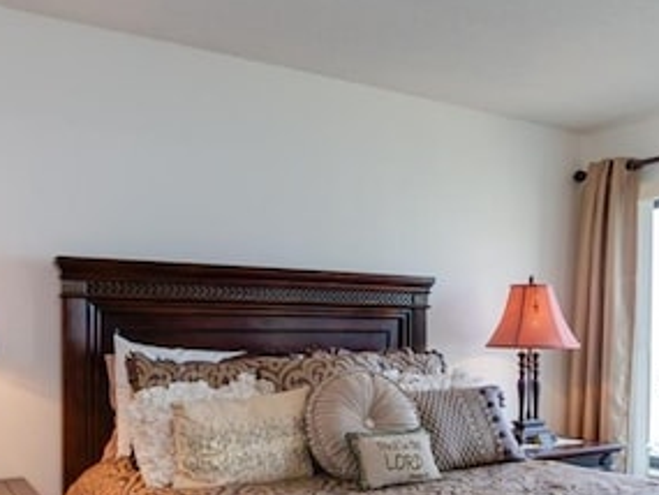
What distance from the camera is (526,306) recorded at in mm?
3593

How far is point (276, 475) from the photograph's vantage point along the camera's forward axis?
2377 mm

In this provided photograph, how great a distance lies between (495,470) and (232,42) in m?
2.02

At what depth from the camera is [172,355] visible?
284 centimetres

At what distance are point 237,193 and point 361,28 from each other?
0.87 m

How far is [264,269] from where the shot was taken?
3270mm

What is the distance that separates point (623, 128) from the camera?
4.25m

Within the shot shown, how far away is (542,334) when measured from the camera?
138 inches

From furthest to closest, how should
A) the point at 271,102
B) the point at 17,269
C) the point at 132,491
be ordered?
the point at 271,102 → the point at 17,269 → the point at 132,491

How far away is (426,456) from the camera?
2.43 meters

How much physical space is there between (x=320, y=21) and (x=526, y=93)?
4.22 ft

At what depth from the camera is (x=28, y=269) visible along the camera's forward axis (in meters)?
2.90

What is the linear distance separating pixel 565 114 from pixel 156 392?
276cm

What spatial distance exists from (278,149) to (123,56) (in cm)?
74

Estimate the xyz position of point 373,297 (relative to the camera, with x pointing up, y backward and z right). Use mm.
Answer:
(-242, -3545, 216)

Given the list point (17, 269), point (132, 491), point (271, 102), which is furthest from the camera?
point (271, 102)

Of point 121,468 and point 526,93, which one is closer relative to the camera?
point 121,468

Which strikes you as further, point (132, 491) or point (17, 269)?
point (17, 269)

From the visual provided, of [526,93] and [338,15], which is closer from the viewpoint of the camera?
[338,15]

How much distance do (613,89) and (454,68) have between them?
2.86ft

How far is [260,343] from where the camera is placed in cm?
323

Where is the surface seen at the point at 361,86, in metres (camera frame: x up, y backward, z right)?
(0.77, -3.71, 0.17)

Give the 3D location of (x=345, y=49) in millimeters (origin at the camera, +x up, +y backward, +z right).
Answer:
(830, -3282, 79)
